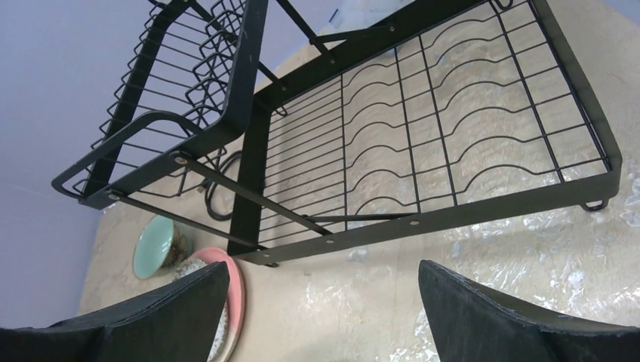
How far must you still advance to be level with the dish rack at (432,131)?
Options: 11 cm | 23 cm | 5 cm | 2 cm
23 cm
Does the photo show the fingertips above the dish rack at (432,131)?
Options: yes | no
no
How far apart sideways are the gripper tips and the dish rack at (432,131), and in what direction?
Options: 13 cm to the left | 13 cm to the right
13 cm to the right
